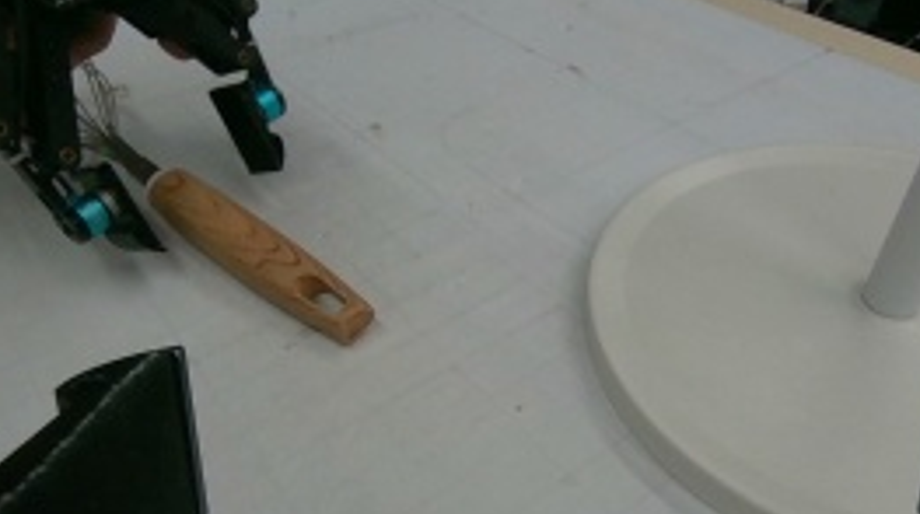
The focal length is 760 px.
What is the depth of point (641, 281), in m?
0.27
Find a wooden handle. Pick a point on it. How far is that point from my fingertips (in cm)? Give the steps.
Where the fingertips would meet: pixel (538, 386), depth ≈ 11.2 cm
Wooden handle: pixel (229, 232), depth ≈ 28.8 cm
Forward = object depth − fingertip depth = 28.8 − 11.2 = 17.6 cm
Right of the fingertips ≈ -10.3 cm
Down from the fingertips ≈ -4.8 cm
Distance = √(forward² + right² + down²) = √(17.6² + (-10.3)² + (-4.8)²) = 20.9 cm
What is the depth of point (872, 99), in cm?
38.3
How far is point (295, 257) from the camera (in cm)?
27.8
